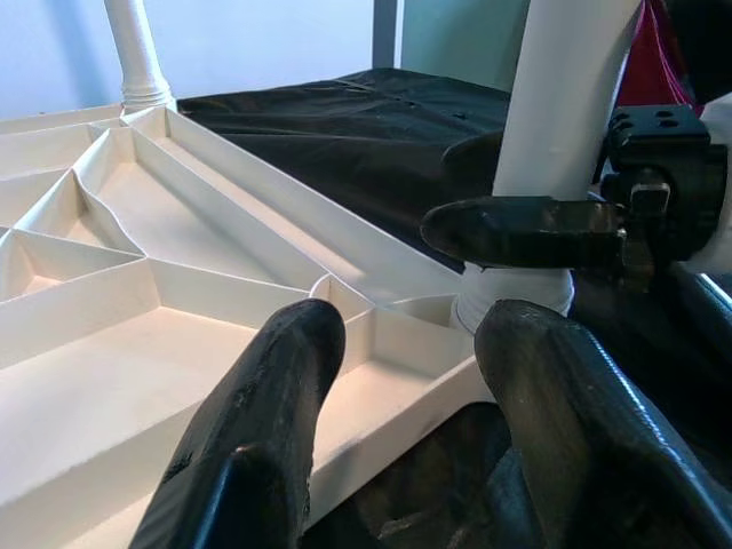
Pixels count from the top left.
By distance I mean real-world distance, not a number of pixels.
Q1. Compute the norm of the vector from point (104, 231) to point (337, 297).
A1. 171 mm

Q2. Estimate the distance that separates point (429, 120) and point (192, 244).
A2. 457 mm

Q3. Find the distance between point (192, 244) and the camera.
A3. 297 mm

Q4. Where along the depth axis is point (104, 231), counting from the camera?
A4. 289 mm

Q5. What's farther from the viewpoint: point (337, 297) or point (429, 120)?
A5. point (429, 120)

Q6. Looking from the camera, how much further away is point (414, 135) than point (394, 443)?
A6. 438 mm

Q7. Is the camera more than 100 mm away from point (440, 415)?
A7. yes

